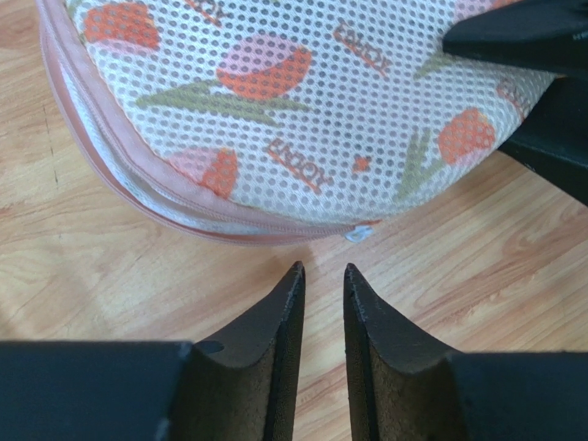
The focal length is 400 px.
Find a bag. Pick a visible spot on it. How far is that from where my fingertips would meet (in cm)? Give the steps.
Where the fingertips would meet: at (323, 275), depth ~ 14.9 cm
Bag: at (278, 118), depth ~ 11.7 cm
Forward = object depth - fingertip depth = 11.7 - 14.9 = -3.2 cm
Right of the fingertips ~ -1.3 cm
Down from the fingertips ~ -5.0 cm
Distance = sqrt(forward**2 + right**2 + down**2) = sqrt((-3.2)**2 + (-1.3)**2 + (-5.0)**2) = 6.1 cm
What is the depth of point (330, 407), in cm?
18.9
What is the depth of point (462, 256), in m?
0.201
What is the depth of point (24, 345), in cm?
3.4
